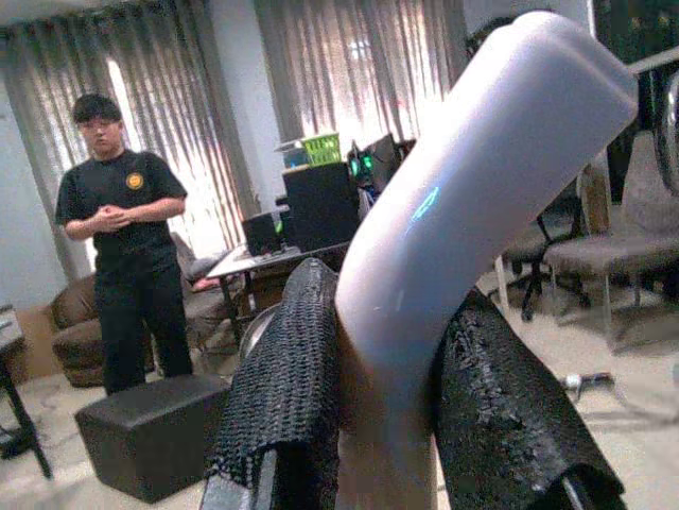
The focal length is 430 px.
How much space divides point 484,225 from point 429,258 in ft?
0.04

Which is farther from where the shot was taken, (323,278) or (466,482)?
(323,278)

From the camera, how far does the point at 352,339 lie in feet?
0.24

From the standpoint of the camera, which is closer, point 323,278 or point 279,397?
point 279,397

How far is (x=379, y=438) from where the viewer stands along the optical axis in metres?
0.08

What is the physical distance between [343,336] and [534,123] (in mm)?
46

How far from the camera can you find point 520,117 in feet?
0.22

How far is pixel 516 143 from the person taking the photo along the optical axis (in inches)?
2.65

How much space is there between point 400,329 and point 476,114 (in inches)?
1.46

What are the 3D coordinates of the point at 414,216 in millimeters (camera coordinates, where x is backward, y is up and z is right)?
(-70, 6, 12)

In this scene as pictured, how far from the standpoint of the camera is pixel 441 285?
0.230ft

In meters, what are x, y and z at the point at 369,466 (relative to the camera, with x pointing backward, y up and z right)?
(-0.082, -0.041, 0.006)

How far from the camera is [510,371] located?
0.201ft

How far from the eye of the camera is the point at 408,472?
83 millimetres

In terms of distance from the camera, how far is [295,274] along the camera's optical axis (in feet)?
0.30

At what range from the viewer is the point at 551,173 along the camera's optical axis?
0.07m

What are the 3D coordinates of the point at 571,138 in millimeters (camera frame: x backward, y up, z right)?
(-68, 18, 37)

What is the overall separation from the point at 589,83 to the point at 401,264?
4.0 centimetres
